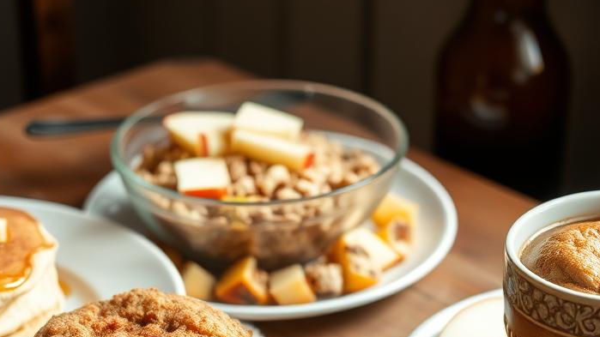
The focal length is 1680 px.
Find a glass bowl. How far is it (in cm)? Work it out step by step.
Position in the image: (263, 219)
Opposite edges: (131, 198), (406, 149)
Size in the image = sqrt((406 - 131)^2 + (198 - 149)^2) = 279 px
Real size ≈ 13.8 cm
Distance from the camera = focal length * real size / size in the image = 1680 * 13.8 / 279 = 83.1 cm
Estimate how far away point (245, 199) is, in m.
0.820
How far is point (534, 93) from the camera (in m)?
1.007
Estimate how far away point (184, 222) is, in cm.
81.5
